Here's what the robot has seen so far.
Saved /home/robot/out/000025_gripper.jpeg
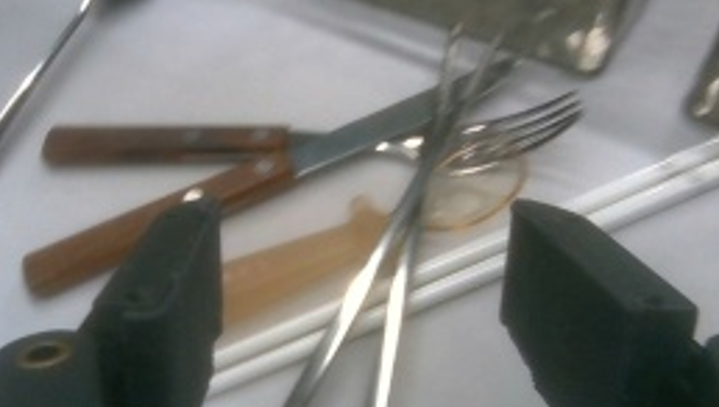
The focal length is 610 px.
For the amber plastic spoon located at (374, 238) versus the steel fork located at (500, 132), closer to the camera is the amber plastic spoon.
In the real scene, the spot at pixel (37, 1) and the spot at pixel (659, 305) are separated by 33.6 cm, point to point.
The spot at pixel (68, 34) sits 27.7 cm from the camera.
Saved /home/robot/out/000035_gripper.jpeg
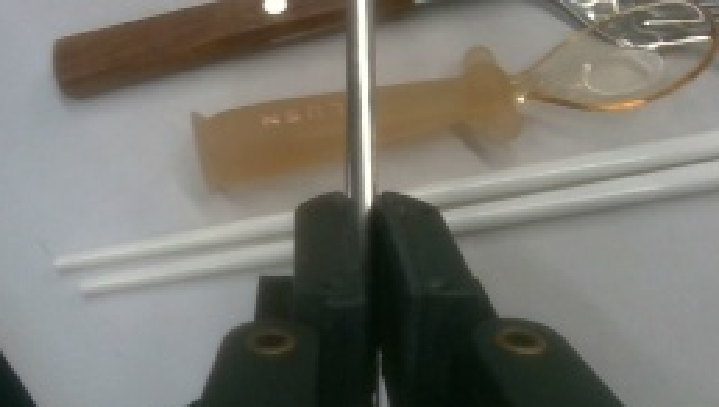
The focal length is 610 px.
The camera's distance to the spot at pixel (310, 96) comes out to 14.9 cm.
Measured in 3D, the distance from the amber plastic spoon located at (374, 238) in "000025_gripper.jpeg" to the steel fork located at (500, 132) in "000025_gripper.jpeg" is 6.8 cm.
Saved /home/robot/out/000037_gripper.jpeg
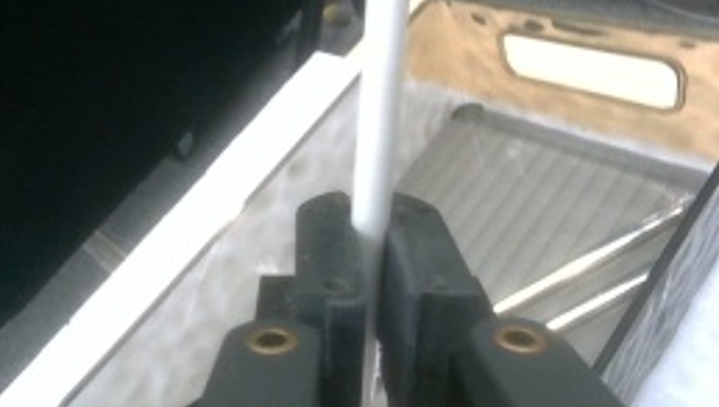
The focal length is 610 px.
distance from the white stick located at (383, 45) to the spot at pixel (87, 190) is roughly 126.5 cm
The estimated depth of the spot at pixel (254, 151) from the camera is 39.4 cm.
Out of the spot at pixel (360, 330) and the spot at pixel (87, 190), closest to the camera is the spot at pixel (360, 330).
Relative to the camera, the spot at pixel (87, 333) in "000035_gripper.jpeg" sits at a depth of 14.1 cm.
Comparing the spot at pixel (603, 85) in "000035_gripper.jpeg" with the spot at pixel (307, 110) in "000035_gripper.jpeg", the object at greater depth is the spot at pixel (603, 85) in "000035_gripper.jpeg".
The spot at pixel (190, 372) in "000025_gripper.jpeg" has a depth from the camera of 7.8 cm.
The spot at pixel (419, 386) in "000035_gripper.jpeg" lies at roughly 7.5 cm from the camera.
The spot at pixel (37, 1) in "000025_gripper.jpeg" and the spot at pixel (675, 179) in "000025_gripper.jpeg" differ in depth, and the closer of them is the spot at pixel (675, 179) in "000025_gripper.jpeg".
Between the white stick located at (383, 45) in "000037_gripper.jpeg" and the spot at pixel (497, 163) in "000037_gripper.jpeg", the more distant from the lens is the spot at pixel (497, 163) in "000037_gripper.jpeg".
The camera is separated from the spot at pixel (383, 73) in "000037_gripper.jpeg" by 8.8 cm.
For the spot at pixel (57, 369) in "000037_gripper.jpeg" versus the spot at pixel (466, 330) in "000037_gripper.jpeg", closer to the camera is the spot at pixel (466, 330) in "000037_gripper.jpeg".
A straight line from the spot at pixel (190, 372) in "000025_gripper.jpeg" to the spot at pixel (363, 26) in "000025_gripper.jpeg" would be 23.1 cm long.
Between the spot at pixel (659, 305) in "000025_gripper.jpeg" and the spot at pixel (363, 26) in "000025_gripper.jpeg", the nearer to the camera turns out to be the spot at pixel (659, 305) in "000025_gripper.jpeg".
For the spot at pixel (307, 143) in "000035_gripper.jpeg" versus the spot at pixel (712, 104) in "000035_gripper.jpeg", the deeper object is the spot at pixel (712, 104) in "000035_gripper.jpeg".
